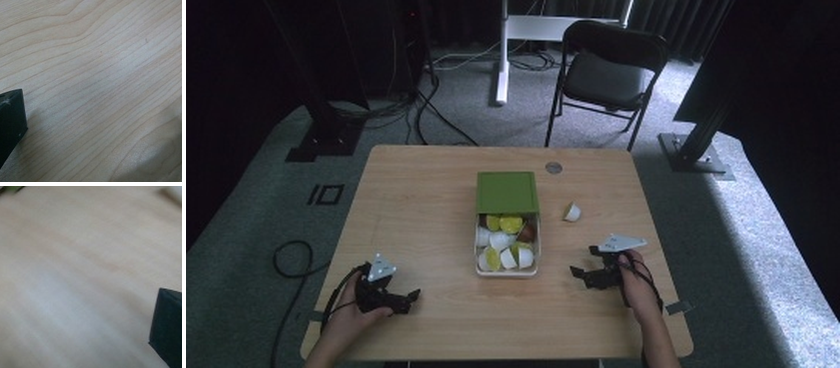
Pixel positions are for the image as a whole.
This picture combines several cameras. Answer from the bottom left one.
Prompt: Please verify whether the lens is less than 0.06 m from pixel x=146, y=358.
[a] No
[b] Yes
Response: a

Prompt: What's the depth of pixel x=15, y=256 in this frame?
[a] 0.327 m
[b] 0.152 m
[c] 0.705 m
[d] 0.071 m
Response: b

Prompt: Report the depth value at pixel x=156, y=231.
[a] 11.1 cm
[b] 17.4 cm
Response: b

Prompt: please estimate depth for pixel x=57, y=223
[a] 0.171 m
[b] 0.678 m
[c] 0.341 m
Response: a

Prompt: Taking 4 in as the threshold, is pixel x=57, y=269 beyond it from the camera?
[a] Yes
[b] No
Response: a

